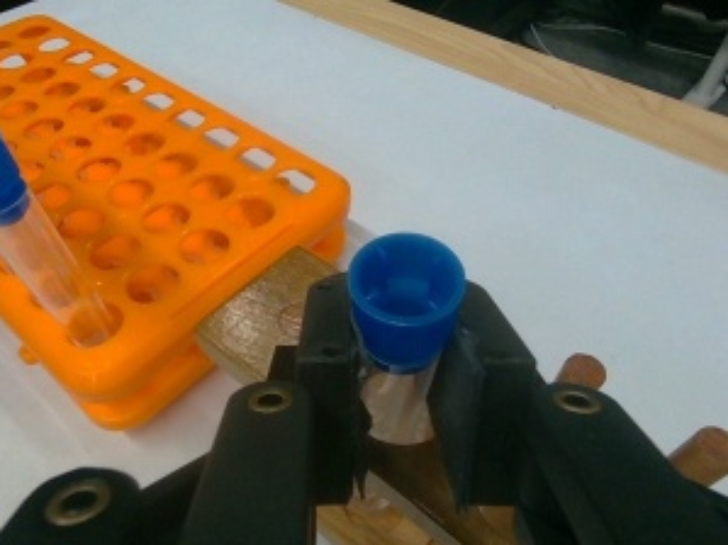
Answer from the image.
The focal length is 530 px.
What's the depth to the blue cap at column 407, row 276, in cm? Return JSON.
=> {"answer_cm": 8}
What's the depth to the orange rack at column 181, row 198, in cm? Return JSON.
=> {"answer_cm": 20}
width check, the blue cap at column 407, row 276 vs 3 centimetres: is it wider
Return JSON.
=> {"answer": false}
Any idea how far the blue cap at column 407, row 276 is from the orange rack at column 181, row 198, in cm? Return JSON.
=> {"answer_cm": 14}
